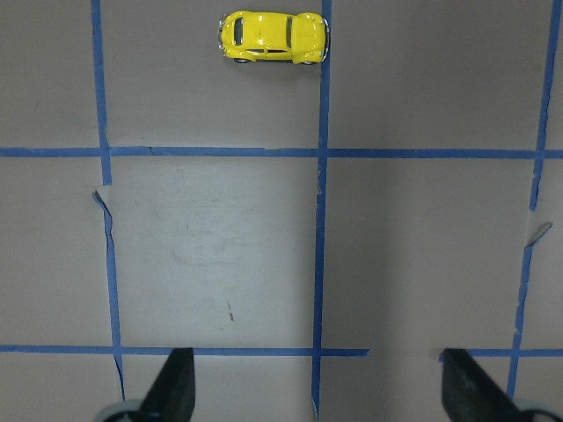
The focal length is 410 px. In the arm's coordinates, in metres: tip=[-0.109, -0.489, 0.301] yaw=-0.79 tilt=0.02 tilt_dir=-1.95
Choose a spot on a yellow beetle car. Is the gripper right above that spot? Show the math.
Yellow beetle car: at (251, 35)
Going straight down, the gripper lands at: (294, 227)
Offset right in the image ≈ -0.040 m
Offset up in the image ≈ 0.200 m
Image right, in the arm's axes = (cos(yaw), sin(yaw)) = (cos(-0.79), sin(-0.79)) = (0.704, -0.710)
Image up, in the arm's axes = (-sin(yaw), cos(yaw)) = (0.710, 0.704)
Move = offset right × image right + offset up × image up = -0.040 × (0.704, -0.710) + 0.200 × (0.710, 0.704) = (0.114, 0.169) m
Goal = tip + move = (-0.109, -0.489) + (0.114, 0.169) = (0.005, -0.320) m
Distance to move = √(0.114² + 0.169²) = 0.204 m
Lined up (within 0.02 m)? 0.204 ≥ 0.02, so no
